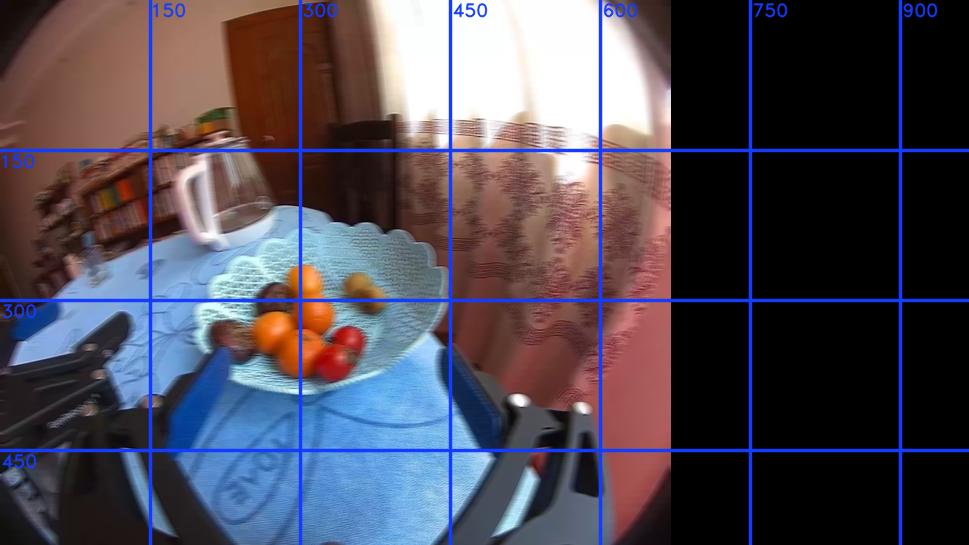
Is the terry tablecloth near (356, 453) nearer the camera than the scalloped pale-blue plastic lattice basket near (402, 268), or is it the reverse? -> The terry tablecloth is nearer.
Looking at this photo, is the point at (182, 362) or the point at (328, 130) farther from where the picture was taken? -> The point at (328, 130) is more distant.
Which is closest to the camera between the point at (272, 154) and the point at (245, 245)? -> The nearer one is the point at (245, 245).
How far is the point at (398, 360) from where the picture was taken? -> About 13.3 cm from the camera.
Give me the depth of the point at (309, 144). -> I'd say 180.2 cm.
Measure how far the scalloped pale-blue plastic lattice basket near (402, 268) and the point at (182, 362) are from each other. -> 24.2 cm
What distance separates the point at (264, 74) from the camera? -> Roughly 146.4 cm.
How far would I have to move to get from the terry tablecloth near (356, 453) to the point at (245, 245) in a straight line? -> Best guess: 38.2 cm.
